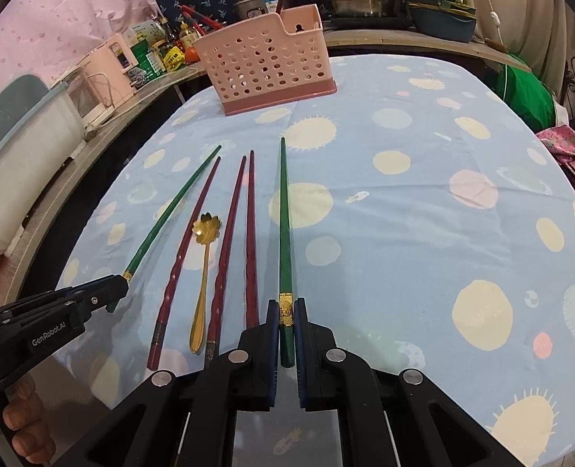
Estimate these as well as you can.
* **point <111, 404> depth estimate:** 13.1 cm
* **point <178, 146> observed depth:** 35.0 cm
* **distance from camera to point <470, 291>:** 12.2 cm
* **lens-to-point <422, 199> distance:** 17.2 cm
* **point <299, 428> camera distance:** 10.4 cm
